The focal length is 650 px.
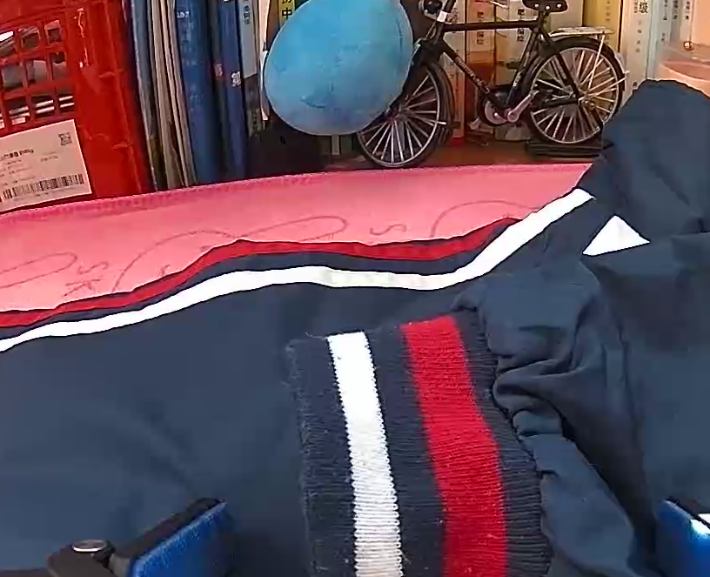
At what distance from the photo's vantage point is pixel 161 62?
0.305m

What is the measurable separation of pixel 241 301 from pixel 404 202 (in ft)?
0.378

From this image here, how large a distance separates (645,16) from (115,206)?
12.43 inches

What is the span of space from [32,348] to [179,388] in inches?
2.80

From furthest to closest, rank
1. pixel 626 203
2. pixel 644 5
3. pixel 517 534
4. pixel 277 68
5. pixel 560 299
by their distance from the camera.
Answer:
1. pixel 644 5
2. pixel 277 68
3. pixel 626 203
4. pixel 560 299
5. pixel 517 534

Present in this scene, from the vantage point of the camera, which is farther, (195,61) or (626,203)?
(195,61)

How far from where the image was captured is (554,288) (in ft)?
0.481

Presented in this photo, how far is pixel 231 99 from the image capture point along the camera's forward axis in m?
0.319

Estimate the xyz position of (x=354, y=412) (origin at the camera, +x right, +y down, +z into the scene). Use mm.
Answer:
(0, 25, 130)

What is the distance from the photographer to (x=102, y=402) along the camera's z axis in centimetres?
18.5

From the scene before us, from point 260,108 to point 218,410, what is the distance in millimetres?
193

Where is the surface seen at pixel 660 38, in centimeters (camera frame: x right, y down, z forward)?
(17.6, -15.4, 33.7)

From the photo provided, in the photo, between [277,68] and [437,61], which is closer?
[277,68]

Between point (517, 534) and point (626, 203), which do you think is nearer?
point (517, 534)

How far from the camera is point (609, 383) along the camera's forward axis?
0.131 meters

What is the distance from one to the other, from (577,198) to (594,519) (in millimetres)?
148

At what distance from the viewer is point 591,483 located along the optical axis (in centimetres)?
11.9

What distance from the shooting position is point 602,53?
33.6 centimetres

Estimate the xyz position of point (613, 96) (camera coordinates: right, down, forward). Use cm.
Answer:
(14.8, -11.6, 34.9)

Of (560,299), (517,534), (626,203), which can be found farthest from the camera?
(626,203)

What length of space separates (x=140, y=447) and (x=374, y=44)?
20.0 cm

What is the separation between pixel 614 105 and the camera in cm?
35.1

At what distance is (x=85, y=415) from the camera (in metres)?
0.181
